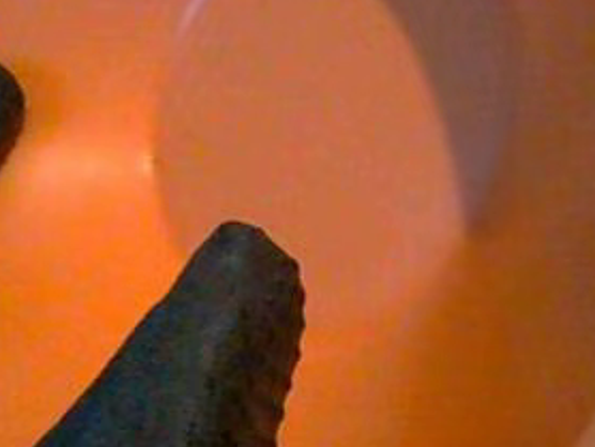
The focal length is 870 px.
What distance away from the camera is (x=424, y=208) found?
0.160 m

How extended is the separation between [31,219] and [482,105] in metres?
0.109

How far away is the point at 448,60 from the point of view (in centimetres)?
16.0

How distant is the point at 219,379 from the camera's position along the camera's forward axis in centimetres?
7.2

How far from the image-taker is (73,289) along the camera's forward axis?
197mm

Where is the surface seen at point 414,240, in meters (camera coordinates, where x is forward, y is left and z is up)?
(0.160, -0.022, -0.003)

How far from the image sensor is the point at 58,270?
0.198 meters

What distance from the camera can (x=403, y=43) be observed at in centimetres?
16.9

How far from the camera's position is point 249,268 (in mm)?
90

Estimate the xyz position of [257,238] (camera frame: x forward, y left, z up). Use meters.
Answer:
(0.098, 0.004, -0.002)

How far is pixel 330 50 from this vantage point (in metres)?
0.184

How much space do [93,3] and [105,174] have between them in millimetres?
41

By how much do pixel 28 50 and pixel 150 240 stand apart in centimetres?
5.5

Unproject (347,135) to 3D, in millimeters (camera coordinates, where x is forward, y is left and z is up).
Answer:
(178, -11, 18)

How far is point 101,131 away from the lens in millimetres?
212

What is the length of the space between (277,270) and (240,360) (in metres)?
0.019

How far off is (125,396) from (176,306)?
14mm
